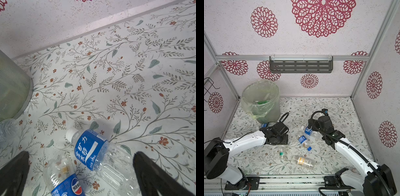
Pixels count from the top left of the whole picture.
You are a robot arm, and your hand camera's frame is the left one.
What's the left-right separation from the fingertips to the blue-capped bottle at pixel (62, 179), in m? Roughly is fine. 0.04 meters left to line up with the blue-capped bottle at pixel (62, 179).
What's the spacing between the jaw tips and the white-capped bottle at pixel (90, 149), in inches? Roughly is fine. approx 5 inches
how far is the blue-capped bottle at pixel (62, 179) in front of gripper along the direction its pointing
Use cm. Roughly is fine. The blue-capped bottle at pixel (62, 179) is 7 centimeters ahead.
